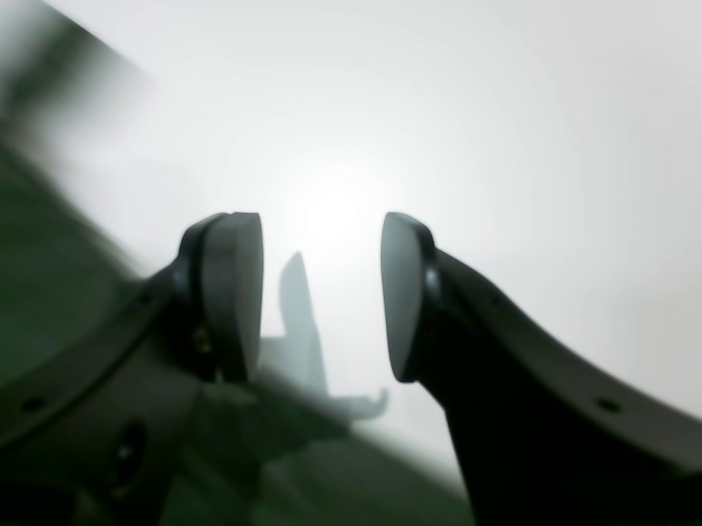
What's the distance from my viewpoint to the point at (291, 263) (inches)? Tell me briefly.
The camera sees the point at (291, 263) at a depth of 7.6 in.
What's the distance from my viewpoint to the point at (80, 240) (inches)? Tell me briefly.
The camera sees the point at (80, 240) at a depth of 6.7 in.
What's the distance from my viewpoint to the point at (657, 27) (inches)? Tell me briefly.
The camera sees the point at (657, 27) at a depth of 9.2 in.
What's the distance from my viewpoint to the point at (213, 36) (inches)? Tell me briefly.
The camera sees the point at (213, 36) at a depth of 7.1 in.
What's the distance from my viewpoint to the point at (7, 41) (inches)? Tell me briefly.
The camera sees the point at (7, 41) at a depth of 6.3 in.
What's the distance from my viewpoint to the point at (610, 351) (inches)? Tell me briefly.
The camera sees the point at (610, 351) at a depth of 9.4 in.
